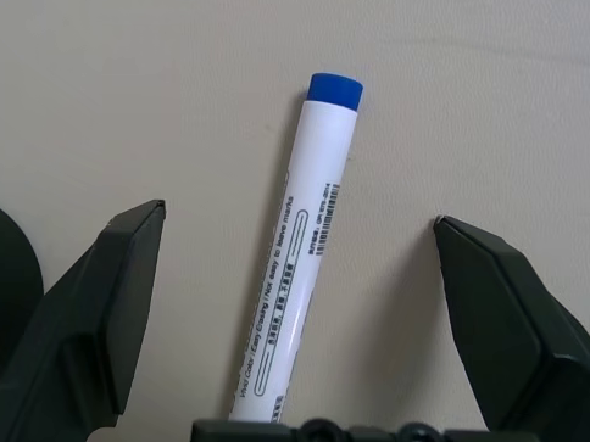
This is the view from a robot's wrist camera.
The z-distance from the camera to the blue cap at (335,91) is 12 cm.
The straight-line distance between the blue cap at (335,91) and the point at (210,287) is 7 cm.
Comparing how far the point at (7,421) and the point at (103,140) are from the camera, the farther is the point at (103,140).
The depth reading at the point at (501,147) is 13 cm.
